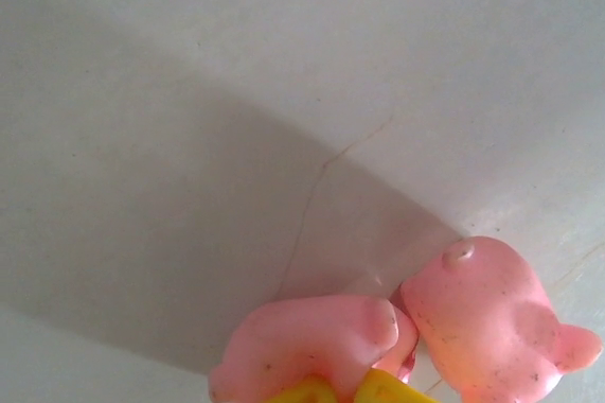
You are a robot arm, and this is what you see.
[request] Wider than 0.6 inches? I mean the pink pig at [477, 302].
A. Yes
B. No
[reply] A. Yes
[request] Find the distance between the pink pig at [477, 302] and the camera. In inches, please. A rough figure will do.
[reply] 3 inches
